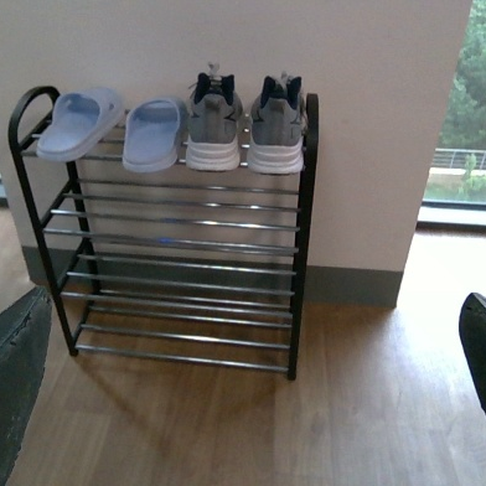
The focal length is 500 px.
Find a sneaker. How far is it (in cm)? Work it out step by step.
Position in the image: (278, 110)
Edges: (274, 172), (278, 81)
Span in the image = √((278 - 274)² + (172 - 81)²) = 91 px
True span ≈ 12.8 cm
Depth = focal length · true span / span in the image = 500 · 12.8 / 91 = 70.3 cm
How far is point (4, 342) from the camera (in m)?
0.081
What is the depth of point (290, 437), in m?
0.915
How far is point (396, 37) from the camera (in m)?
0.773
